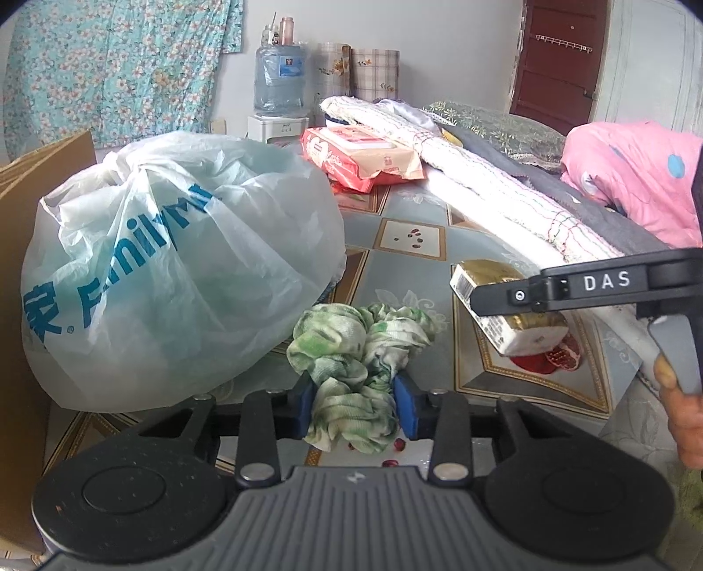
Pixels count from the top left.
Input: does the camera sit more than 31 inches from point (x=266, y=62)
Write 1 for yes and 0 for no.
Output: 1
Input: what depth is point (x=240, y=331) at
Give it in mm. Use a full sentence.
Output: From where the picture was taken, point (x=240, y=331) is about 154 millimeters away.
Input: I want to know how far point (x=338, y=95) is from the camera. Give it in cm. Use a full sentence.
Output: Point (x=338, y=95) appears at a camera distance of 157.6 centimeters.
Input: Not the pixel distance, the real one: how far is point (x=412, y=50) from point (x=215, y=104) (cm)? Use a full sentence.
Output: Point (x=412, y=50) and point (x=215, y=104) are 119.7 centimeters apart.
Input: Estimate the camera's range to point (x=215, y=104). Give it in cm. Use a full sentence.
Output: Point (x=215, y=104) lies at roughly 142.3 centimeters from the camera.
